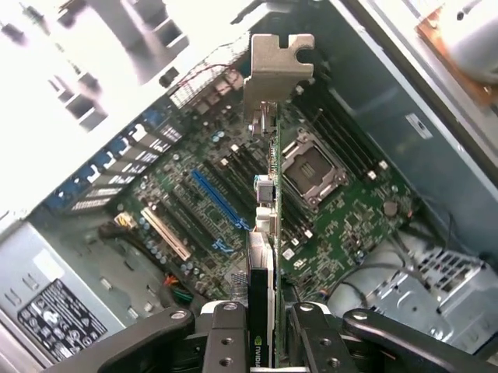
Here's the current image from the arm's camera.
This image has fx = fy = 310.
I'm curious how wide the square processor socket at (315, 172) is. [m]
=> ~0.085 m.
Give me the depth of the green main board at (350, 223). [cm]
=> ~41.8 cm.
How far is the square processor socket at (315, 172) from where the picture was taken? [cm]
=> ~41.3 cm.
